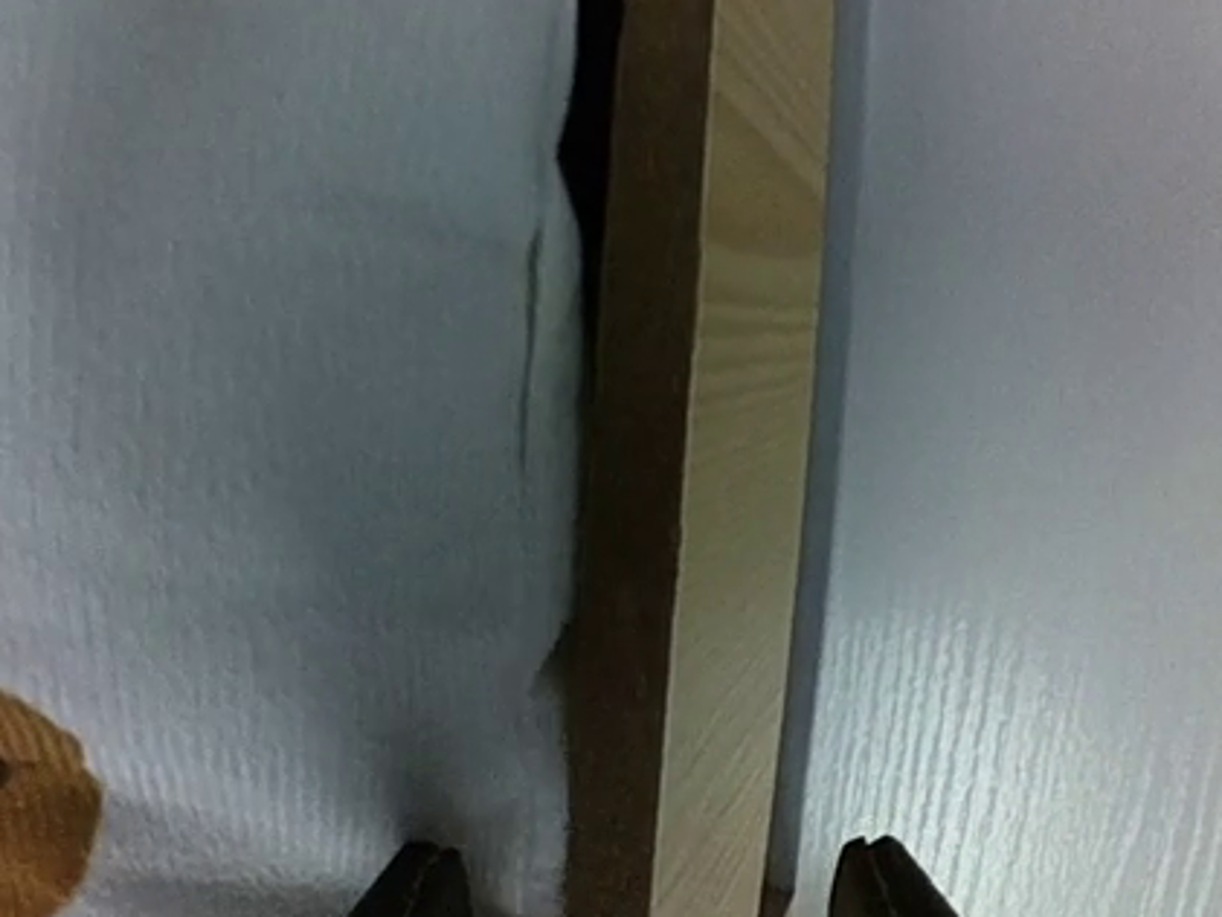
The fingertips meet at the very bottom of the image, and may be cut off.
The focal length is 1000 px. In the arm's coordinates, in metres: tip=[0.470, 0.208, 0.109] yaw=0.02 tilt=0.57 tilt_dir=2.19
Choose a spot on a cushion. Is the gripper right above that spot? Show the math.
Cushion: pixel (187, 265)
Going straight down, the gripper lands at: (656, 885)
Gap right in the picture ≈ -0.032 m
Gap up in the picture ≈ 0.063 m
Picture right, in the arm's axes = (cos(yaw), sin(yaw)) = (cos(0.02), sin(0.02)) = (1.000, 0.020)
Picture up, in the arm's axes = (-sin(yaw), cos(yaw)) = (-0.020, 1.000)
Move = gap right · picture right + gap up · picture up = -0.032 · (1.000, 0.020) + 0.063 · (-0.020, 1.000) = (-0.033, 0.062) m
New position = tip + move = (0.470, 0.208) + (-0.033, 0.062) = (0.437, 0.270) m
Length of the move = √((-0.033)² + 0.062²) = 0.070 m
Lined up (within 0.02 m)? 0.070 ≥ 0.02, so no
